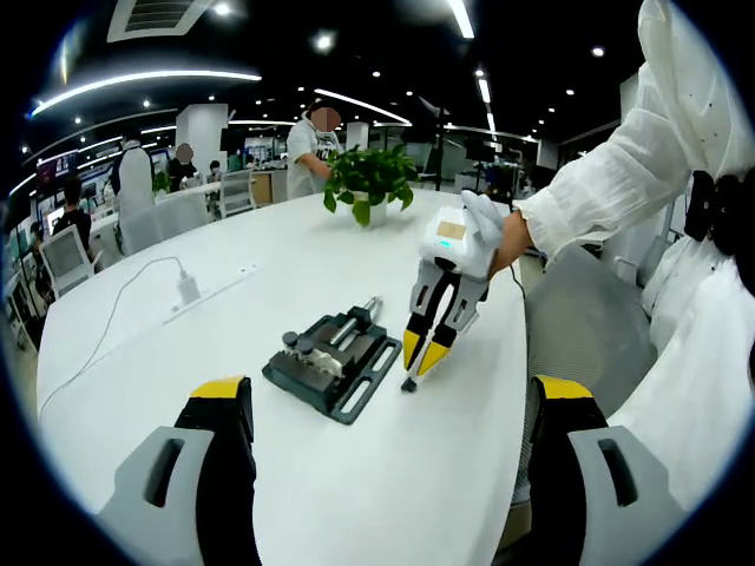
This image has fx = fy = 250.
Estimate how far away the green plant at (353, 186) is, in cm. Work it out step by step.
Actual size ~ 27.7 cm
Endpoints: (324, 187), (407, 185)
Apparent size = sqrt((407 - 324)**2 + (187 - 185)**2) = 83 px
Distance = focal length * actual size / apparent size = 250 * 27.7 / 83 = 83.4 cm
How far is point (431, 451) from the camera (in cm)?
20.6
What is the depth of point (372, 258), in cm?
62.9
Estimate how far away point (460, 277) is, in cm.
26.8
